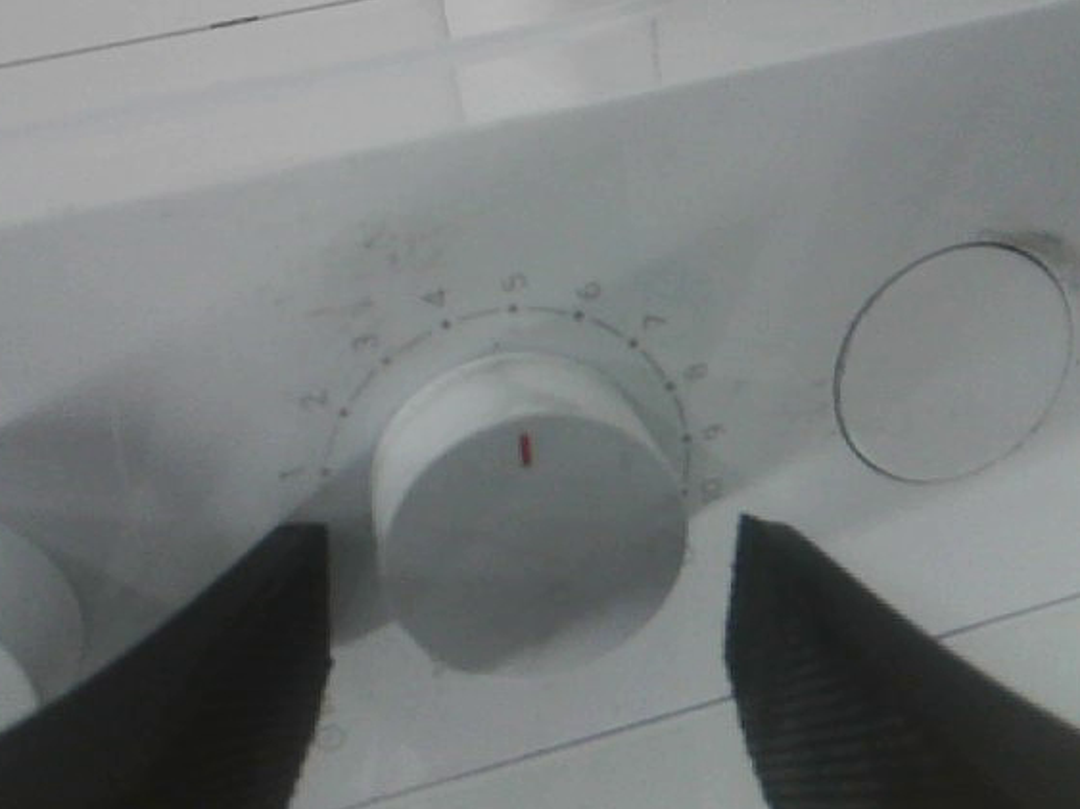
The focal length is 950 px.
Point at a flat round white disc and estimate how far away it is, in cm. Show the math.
Location: (956, 365)
Edges: (842, 436), (1063, 290)
Size in pixels = sqrt((1063 - 842)**2 + (436 - 290)**2) = 265 px
Actual size ~ 3.6 cm
Distance = focal length * actual size / size in pixels = 950 * 3.6 / 265 = 12.9 cm
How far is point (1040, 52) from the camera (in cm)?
12.3
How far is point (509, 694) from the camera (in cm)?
14.1
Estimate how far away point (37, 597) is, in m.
0.108
